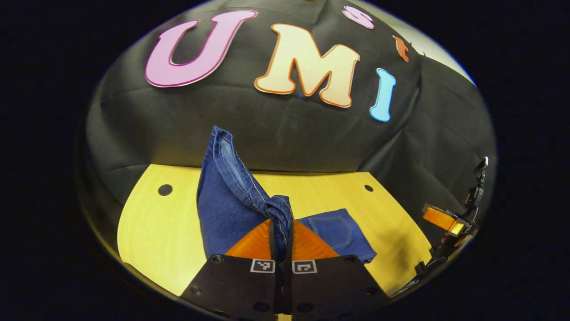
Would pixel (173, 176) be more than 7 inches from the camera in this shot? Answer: Yes
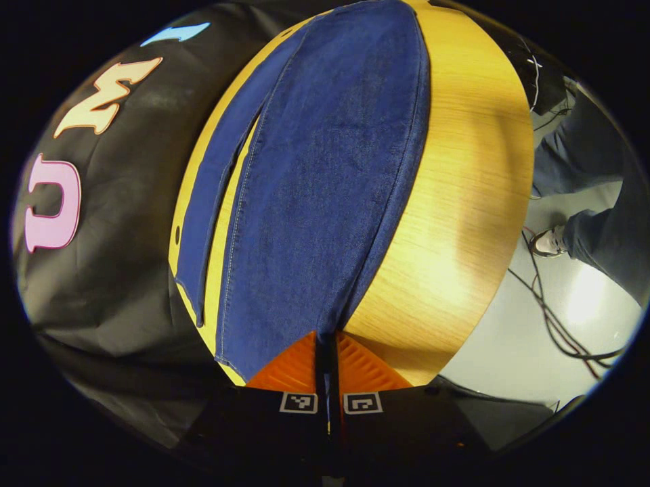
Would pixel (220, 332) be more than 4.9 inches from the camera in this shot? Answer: Yes
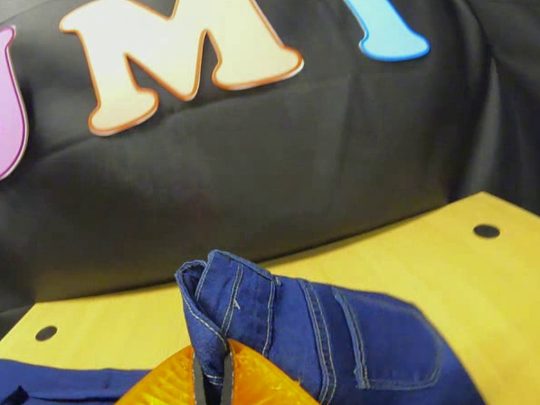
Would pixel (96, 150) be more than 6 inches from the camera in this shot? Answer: Yes
